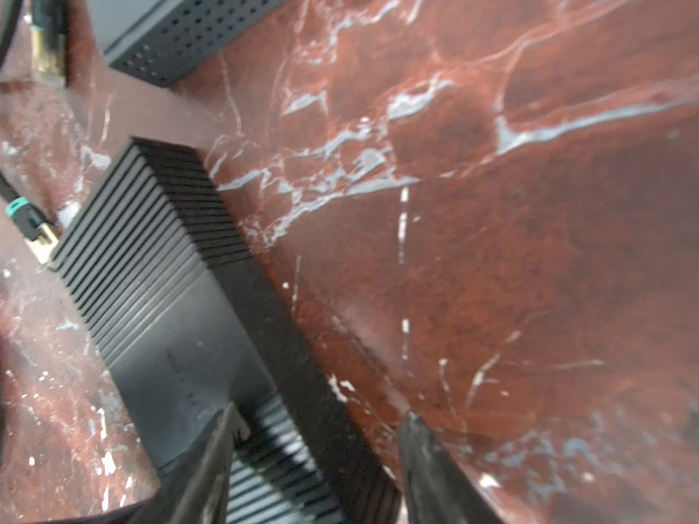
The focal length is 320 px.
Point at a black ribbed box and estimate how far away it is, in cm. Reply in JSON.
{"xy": [199, 341], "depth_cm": 10.1}
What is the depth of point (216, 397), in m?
0.10
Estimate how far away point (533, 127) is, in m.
0.08
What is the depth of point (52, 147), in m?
0.17
